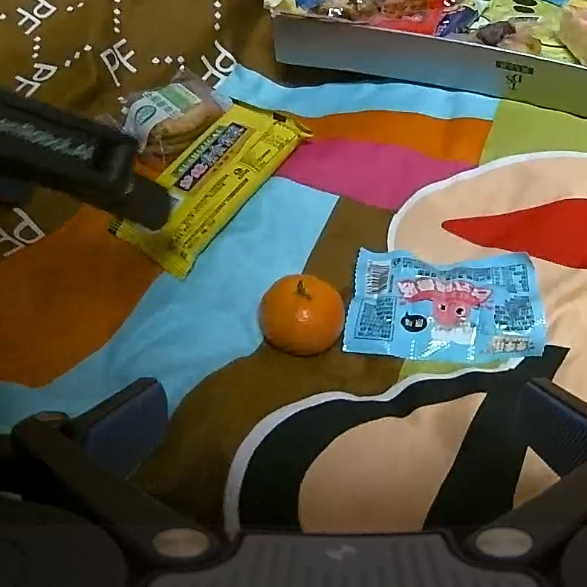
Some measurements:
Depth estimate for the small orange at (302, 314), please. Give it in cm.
22.7 cm

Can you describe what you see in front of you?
I see an orange citrus fruit between a light blue packet with a pink cartoon animal on it and a long yellow packet. Near the yellow one is a clear-wrapped item with a green and white label, and at the top right is an open box filled with assorted items. My dark gripper parts show along the bottom, and another dark object reaches in from the left.

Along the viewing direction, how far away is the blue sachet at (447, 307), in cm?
24.4 cm

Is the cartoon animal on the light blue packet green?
No, the cartoon animal on the light blue packet is pink.

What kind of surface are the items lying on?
They are lying on a colorful patterned fabric with bold printed shapes.

